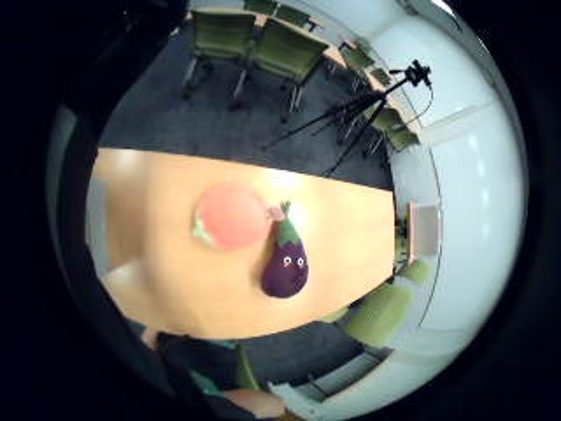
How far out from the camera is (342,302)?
14.85 inches

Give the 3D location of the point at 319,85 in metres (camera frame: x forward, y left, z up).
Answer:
(1.690, -0.588, 1.972)

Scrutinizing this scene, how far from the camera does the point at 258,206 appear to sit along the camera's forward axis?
29.8 centimetres

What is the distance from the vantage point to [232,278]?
254 mm

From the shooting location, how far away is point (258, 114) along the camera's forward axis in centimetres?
113.7

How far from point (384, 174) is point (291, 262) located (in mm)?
2671

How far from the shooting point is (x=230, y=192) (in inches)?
10.64

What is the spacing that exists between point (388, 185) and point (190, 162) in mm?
2825

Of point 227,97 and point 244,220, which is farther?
point 227,97

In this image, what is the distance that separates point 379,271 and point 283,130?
136.0 centimetres

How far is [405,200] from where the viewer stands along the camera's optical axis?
1.955 m

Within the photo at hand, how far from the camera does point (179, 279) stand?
20.4cm

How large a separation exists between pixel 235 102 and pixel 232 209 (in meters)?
1.200

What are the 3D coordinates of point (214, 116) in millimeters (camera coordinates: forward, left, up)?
(956, 625, 767)

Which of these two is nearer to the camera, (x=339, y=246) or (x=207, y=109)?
(x=339, y=246)

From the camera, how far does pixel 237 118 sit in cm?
104.4

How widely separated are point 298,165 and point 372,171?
4.752ft

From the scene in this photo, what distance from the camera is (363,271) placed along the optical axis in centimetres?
43.8

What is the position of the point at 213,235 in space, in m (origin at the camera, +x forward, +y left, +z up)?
(0.235, 0.140, -0.065)

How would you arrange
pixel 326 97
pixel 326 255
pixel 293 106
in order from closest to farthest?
1. pixel 326 255
2. pixel 293 106
3. pixel 326 97

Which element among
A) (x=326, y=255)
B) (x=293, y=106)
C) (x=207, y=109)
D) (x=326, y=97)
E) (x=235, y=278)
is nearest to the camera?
(x=235, y=278)

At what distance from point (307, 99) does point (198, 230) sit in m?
1.973

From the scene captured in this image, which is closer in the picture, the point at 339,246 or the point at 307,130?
the point at 339,246
